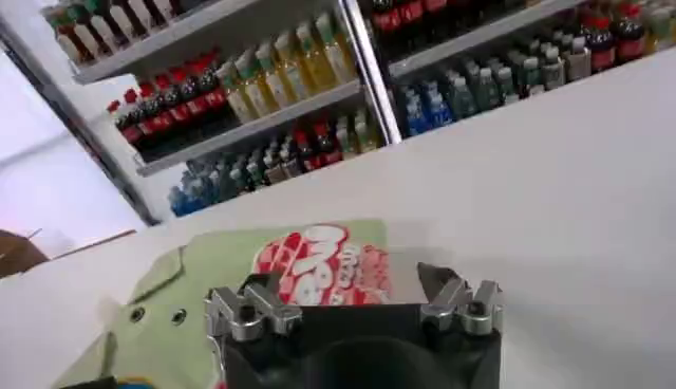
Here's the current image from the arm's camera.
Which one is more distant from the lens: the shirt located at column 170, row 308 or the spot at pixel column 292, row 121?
spot at pixel column 292, row 121
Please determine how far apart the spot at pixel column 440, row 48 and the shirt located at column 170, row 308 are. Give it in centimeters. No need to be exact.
101
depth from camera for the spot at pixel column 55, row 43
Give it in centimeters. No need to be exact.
170
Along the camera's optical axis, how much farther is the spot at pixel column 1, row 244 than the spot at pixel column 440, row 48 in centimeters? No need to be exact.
94
